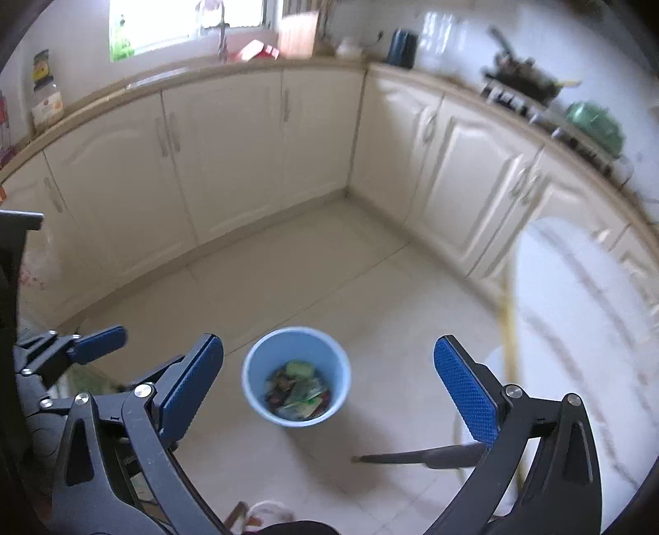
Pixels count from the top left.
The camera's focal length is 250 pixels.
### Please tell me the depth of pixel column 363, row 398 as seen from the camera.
68.8 cm

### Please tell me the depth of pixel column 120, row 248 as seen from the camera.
66.8 cm

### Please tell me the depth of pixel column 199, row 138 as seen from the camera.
65.2 cm

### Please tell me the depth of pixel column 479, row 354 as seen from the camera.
80.0 cm

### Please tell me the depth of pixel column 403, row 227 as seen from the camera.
115.0 cm

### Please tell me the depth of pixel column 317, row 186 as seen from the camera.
117.2 cm

